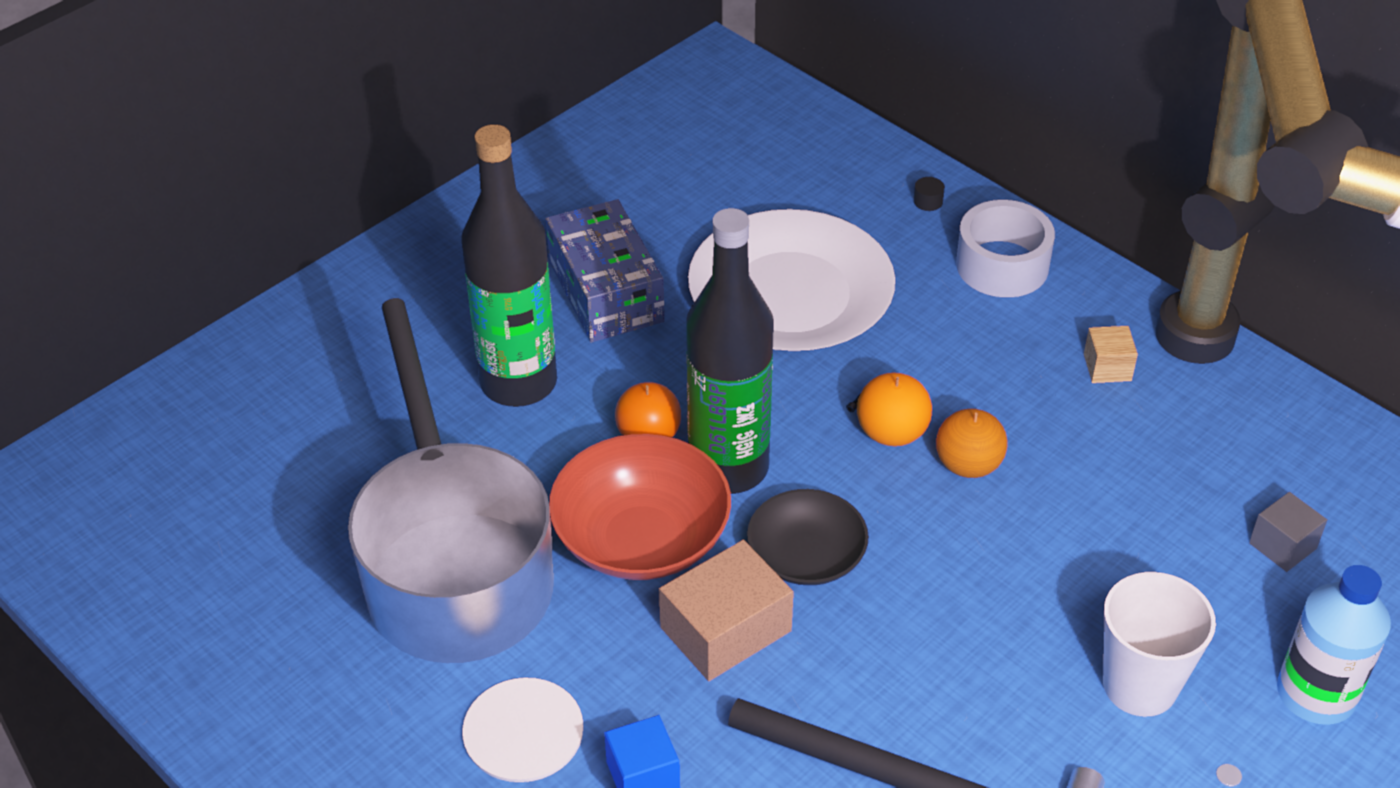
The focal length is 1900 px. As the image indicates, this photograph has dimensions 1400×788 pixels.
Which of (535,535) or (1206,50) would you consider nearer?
(535,535)

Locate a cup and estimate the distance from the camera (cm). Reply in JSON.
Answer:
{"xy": [1156, 630], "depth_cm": 159.3}

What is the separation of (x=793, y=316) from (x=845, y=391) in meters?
0.111

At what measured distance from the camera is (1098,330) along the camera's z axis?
1838 millimetres

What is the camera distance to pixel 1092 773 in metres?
1.510

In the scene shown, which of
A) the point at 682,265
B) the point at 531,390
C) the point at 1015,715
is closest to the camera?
the point at 1015,715

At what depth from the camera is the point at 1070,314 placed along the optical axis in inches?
75.17

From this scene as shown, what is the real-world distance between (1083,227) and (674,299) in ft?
1.648

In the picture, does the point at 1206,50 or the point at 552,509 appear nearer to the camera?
the point at 552,509

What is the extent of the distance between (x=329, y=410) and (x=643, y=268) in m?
0.335

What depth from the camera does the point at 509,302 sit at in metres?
1.725

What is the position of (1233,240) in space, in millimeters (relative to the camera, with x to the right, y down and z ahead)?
(488, -140, 1733)

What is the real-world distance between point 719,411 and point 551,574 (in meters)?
0.205

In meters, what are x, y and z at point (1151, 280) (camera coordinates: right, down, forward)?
(0.463, -0.116, 1.943)

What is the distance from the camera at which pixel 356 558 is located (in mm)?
1582

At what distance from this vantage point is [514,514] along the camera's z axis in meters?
1.706

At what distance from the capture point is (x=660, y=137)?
6.912 ft

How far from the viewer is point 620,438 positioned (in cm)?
172.9

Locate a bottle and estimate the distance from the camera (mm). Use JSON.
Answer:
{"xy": [731, 361], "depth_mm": 1621}
